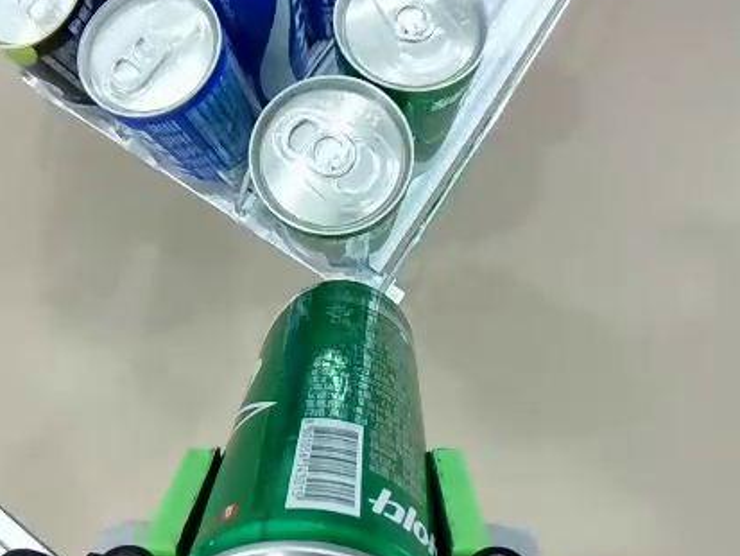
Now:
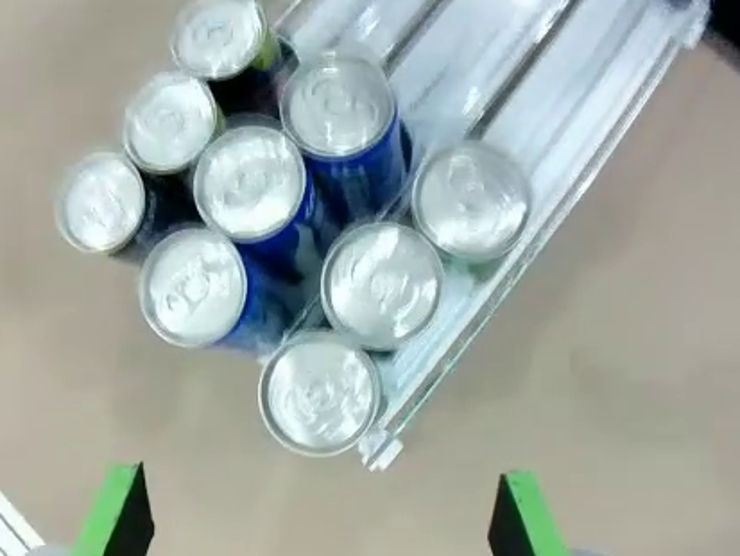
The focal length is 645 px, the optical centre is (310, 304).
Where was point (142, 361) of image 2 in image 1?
[75, 232]
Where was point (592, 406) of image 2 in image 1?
[609, 234]
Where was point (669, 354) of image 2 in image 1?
[682, 175]
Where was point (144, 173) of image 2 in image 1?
out of view
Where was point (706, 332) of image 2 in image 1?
[717, 153]
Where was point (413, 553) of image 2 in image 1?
[425, 427]
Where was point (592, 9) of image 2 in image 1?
out of view
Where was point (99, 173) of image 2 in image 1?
out of view
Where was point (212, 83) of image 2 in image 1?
out of view
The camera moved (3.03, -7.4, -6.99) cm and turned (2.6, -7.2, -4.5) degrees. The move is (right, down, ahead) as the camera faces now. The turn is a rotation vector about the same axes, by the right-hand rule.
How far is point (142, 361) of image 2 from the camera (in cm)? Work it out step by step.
In image 1: (75, 232)
Lens distortion: too large to triangulate
Depth by eye ≈ 44.0 cm
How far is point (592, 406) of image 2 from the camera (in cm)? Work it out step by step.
In image 1: (609, 234)
Lens distortion: too large to triangulate
Depth by eye ≈ 37.9 cm
